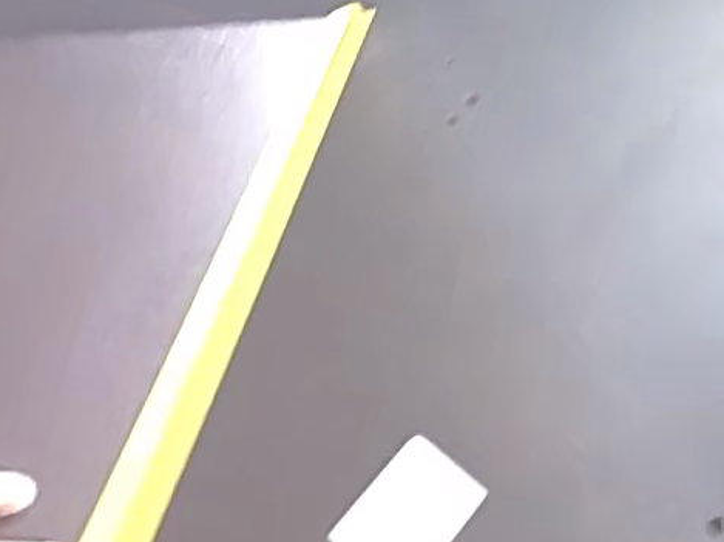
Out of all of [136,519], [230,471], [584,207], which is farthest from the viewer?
[584,207]

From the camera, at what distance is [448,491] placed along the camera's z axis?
410 millimetres

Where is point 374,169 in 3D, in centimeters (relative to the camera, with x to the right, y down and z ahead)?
(0.7, -6.2, 52.6)

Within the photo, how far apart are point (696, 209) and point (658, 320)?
8.0 centimetres

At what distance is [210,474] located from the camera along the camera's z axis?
0.467 m

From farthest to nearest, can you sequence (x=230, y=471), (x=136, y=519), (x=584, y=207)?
(x=584, y=207), (x=230, y=471), (x=136, y=519)

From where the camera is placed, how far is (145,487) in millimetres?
401

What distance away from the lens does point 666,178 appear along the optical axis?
0.529 metres

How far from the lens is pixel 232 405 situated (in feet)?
1.565

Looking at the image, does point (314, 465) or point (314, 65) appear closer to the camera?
point (314, 465)

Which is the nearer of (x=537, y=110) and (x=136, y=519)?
(x=136, y=519)

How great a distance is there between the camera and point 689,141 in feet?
1.769

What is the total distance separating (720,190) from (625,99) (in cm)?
7.6

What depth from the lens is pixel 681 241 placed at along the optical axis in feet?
1.689

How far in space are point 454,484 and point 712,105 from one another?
0.302 m

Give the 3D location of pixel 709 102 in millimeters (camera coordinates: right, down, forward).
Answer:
(214, -106, 556)

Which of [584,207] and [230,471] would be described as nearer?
[230,471]

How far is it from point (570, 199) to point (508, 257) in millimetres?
51

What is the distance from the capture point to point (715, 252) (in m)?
0.515

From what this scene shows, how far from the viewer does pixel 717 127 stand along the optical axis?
1.803 ft

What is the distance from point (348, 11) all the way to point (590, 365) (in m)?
0.259

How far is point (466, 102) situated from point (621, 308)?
0.487ft

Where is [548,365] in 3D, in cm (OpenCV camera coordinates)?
(9.8, 4.9, 48.1)
